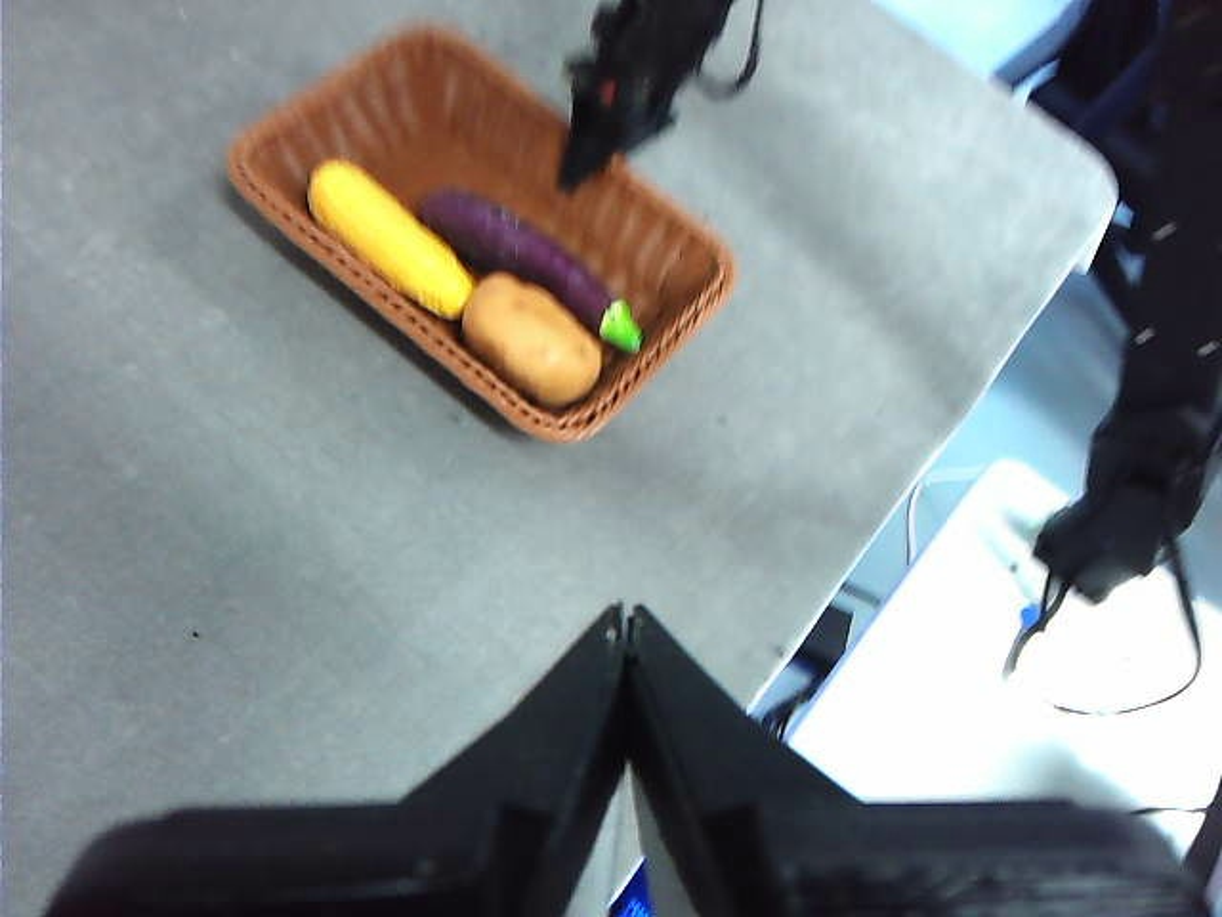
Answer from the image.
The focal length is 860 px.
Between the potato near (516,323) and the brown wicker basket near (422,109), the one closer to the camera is the potato.
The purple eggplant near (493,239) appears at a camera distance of fifty-six centimetres.
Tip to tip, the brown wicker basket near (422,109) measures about twenty-nine centimetres.
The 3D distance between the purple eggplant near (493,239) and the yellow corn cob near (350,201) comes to nine centimetres.
